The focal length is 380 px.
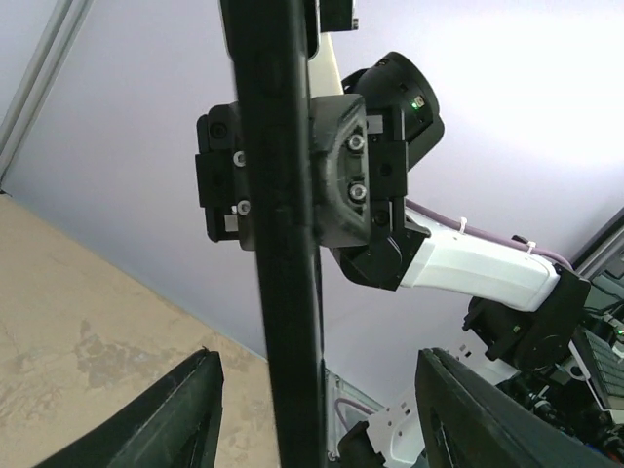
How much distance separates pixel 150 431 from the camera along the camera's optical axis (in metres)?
0.061

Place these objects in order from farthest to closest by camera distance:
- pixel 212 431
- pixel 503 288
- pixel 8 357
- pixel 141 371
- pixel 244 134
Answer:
pixel 141 371 > pixel 8 357 > pixel 503 288 > pixel 212 431 > pixel 244 134

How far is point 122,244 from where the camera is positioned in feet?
2.479

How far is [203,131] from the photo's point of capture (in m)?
0.184

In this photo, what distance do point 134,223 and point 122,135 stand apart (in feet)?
0.553

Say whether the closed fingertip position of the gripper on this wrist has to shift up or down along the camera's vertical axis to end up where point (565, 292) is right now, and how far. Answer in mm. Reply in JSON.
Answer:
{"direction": "down", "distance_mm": 24}

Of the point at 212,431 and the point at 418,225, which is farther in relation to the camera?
the point at 418,225

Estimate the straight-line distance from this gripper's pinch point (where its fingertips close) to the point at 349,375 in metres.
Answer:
0.817

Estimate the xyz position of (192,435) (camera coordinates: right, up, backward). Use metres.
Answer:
(-0.026, -0.043, -0.080)

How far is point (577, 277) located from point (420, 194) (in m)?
0.368

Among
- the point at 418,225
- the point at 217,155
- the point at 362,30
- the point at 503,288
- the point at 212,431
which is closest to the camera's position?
the point at 212,431

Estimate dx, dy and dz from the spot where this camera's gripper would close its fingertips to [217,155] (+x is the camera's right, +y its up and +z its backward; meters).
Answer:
(-0.048, 0.073, -0.092)

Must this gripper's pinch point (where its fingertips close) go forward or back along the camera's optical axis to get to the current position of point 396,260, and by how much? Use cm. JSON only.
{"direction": "forward", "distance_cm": 18.9}

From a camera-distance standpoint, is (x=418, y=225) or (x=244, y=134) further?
(x=418, y=225)

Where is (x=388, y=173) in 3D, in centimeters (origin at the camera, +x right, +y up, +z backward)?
(3.8, 3.1, -19.2)

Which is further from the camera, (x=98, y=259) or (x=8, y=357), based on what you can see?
(x=98, y=259)

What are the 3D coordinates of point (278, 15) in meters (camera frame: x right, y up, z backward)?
(-0.006, 0.036, -0.063)

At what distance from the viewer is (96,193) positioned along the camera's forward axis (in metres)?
0.728

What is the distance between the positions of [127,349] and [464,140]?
65.7cm

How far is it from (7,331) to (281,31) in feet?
1.864

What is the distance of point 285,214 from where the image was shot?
7.5 centimetres

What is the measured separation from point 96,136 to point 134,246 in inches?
8.51

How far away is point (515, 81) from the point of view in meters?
0.654

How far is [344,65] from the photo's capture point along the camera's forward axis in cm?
65.2

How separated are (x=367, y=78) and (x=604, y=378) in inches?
29.15

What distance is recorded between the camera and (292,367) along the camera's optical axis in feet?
0.285

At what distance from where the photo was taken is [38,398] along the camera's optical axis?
0.425 meters
